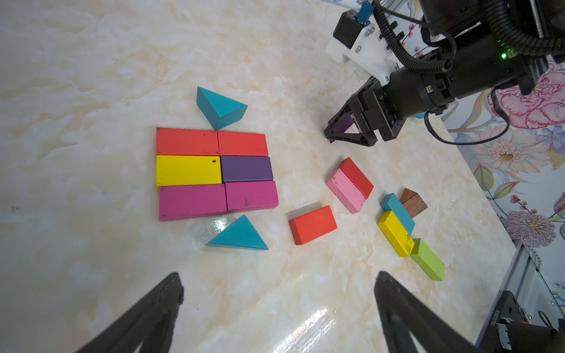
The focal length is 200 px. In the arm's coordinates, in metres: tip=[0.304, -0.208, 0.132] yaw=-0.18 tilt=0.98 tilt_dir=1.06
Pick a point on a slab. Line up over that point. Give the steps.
Slab: at (242, 168)
Going straight down, the gripper lands at: (225, 276)
Error right in the picture ≈ 0.003 m
Error up in the picture ≈ 0.104 m
Picture right, in the arm's axes = (cos(yaw), sin(yaw)) = (cos(-0.18), sin(-0.18)) = (0.984, -0.179)
Picture up, in the arm's axes = (-sin(yaw), cos(yaw)) = (0.179, 0.984)
Move = error right × picture right + error up × picture up = 0.003 × (0.984, -0.179) + 0.104 × (0.179, 0.984) = (0.022, 0.102) m
Target = tip + move = (0.304, -0.208) + (0.022, 0.102) = (0.326, -0.106) m
Distance to move = √(0.022² + 0.102²) = 0.104 m
Lined up before moving (within 0.02 m)? 0.104 ≥ 0.02, so no
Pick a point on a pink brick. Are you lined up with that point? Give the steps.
Pink brick: at (338, 183)
Going straight down, the gripper lands at: (225, 276)
Error right in the picture ≈ 0.142 m
Error up in the picture ≈ 0.110 m
Picture right, in the arm's axes = (cos(yaw), sin(yaw)) = (cos(-0.18), sin(-0.18)) = (0.984, -0.179)
Picture up, in the arm's axes = (-sin(yaw), cos(yaw)) = (0.179, 0.984)
Move = error right × picture right + error up × picture up = 0.142 × (0.984, -0.179) + 0.110 × (0.179, 0.984) = (0.159, 0.083) m
Target = tip + move = (0.304, -0.208) + (0.159, 0.083) = (0.463, -0.125) m
Distance to move = √(0.159² + 0.083²) = 0.179 m
Lined up (within 0.02 m)? 0.179 ≥ 0.02, so no
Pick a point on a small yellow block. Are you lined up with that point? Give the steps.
Small yellow block: at (389, 223)
Going straight down, the gripper lands at: (225, 276)
Error right in the picture ≈ 0.236 m
Error up in the picture ≈ 0.064 m
Picture right, in the arm's axes = (cos(yaw), sin(yaw)) = (cos(-0.18), sin(-0.18)) = (0.984, -0.179)
Picture up, in the arm's axes = (-sin(yaw), cos(yaw)) = (0.179, 0.984)
Move = error right × picture right + error up × picture up = 0.236 × (0.984, -0.179) + 0.064 × (0.179, 0.984) = (0.244, 0.021) m
Target = tip + move = (0.304, -0.208) + (0.244, 0.021) = (0.548, -0.187) m
Distance to move = √(0.244² + 0.021²) = 0.245 m
Lined up (within 0.02 m)? 0.245 ≥ 0.02, so no
